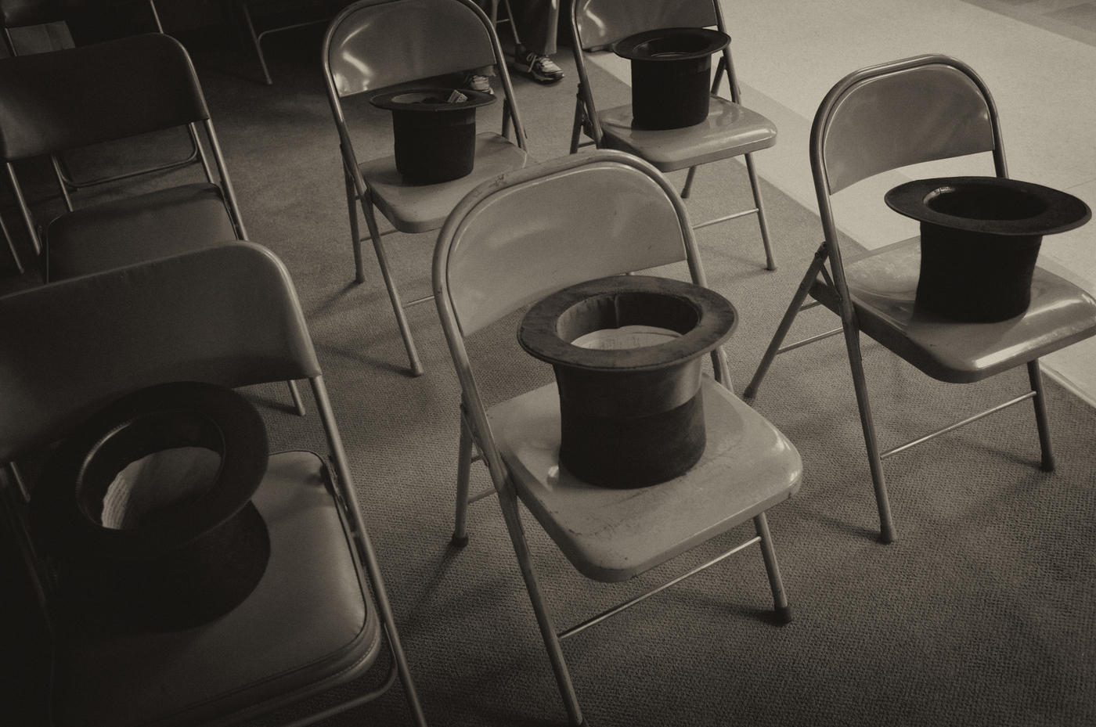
Tell me how long the top hat brim near (x=138, y=441) is, end to end.
Lengthwise, the top hat brim near (x=138, y=441) comes in at around 0.9 ft.
i need the depth for the top hat brim near (x=138, y=441)
The distance from the camera to the top hat brim near (x=138, y=441) is 4.5 ft.
How distant is the folding chair backrest near (x=557, y=235) from the chair cross brace near (x=654, y=590)?
The 3D distance between the chair cross brace near (x=654, y=590) and the folding chair backrest near (x=557, y=235) comes to 1.7 ft.
Depth of the folding chair backrest near (x=557, y=235) from the viewer?
The estimated depth of the folding chair backrest near (x=557, y=235) from the camera is 5.3 ft.
